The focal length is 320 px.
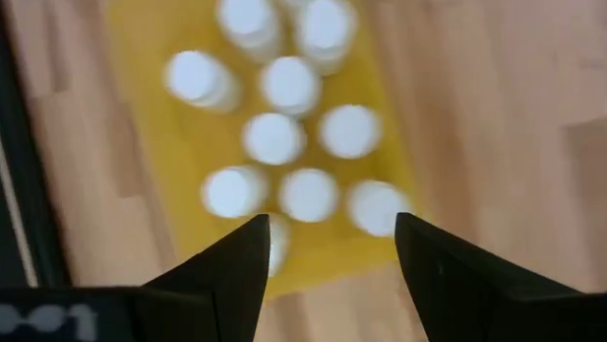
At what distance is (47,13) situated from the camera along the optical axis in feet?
1.03

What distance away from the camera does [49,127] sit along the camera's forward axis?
317 mm

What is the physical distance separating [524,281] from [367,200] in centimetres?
16.2

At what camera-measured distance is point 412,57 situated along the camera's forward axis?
28.8cm

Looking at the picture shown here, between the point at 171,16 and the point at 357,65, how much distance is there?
0.18 meters

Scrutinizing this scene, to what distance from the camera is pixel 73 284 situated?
32.0cm

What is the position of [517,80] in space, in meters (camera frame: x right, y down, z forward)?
(0.192, -0.081, 0.281)

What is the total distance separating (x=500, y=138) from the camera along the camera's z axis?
0.28m

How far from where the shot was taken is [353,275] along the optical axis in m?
0.30

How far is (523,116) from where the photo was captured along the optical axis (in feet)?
0.92

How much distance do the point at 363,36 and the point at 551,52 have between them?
16.7 centimetres

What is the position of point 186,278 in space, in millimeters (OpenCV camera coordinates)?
(-23, 21, 63)

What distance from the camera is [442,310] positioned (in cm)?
7.6

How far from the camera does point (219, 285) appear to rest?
63 mm

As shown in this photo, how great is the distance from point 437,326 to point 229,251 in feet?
0.18

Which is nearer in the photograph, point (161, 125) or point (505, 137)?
point (505, 137)

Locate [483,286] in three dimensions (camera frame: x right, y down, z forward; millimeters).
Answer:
(35, 22, 60)

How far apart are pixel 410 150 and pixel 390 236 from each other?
3.97 inches

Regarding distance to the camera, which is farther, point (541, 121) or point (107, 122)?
point (107, 122)

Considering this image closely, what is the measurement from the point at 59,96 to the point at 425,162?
36.0 centimetres
